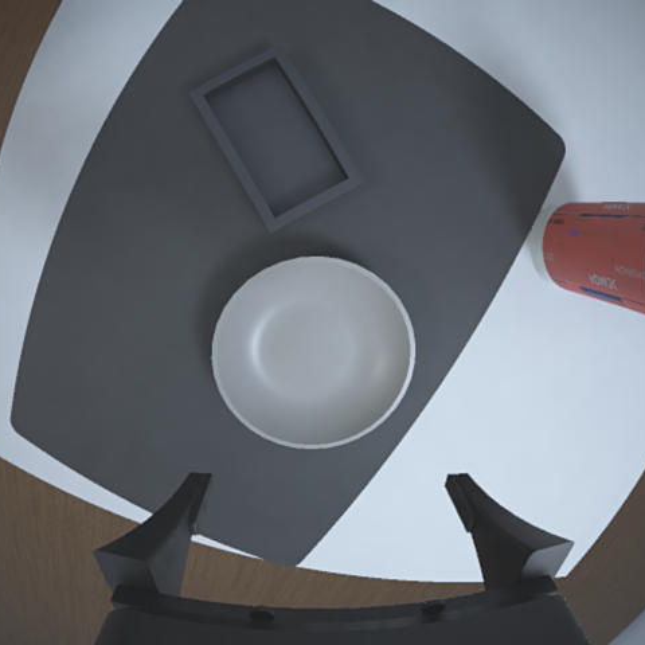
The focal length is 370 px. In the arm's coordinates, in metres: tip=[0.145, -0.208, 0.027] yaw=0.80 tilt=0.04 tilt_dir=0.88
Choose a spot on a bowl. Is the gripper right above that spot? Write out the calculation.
Bowl: pixel (313, 352)
Going straight down, the gripper lands at: (311, 356)
Error right in the picture ≈ 0.001 m
Error up in the picture ≈ 0.003 m
Picture right, in the arm's axes = (cos(yaw), sin(yaw)) = (cos(0.80), sin(0.80)) = (0.697, 0.717)
Picture up, in the arm's axes = (-sin(yaw), cos(yaw)) = (-0.717, 0.697)
Move = error right × picture right + error up × picture up = 0.001 × (0.697, 0.717) + 0.003 × (-0.717, 0.697) = (-0.001, 0.003) m
New position = tip + move = (0.145, -0.208) + (-0.001, 0.003) = (0.144, -0.205) m
Distance to move = √((-0.001)² + 0.003²) = 0.003 m
Lined up (within 0.02 m)? 0.003 < 0.02, so yes
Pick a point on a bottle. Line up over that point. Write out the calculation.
Bottle: pixel (641, 258)
Going straight down, the gripper lands at: (311, 356)
Error right in the picture ≈ 0.151 m
Error up in the picture ≈ 0.080 m
Picture right, in the arm's axes = (cos(yaw), sin(yaw)) = (cos(0.80), sin(0.80)) = (0.697, 0.717)
Picture up, in the arm's axes = (-sin(yaw), cos(yaw)) = (-0.717, 0.697)
Move = error right × picture right + error up × picture up = 0.151 × (0.697, 0.717) + 0.080 × (-0.717, 0.697) = (0.048, 0.164) m
New position = tip + move = (0.145, -0.208) + (0.048, 0.164) = (0.193, -0.044) m
Distance to move = √(0.048² + 0.164²) = 0.171 m
Lined up before the move (within 0.02 m)? 0.171 ≥ 0.02, so no
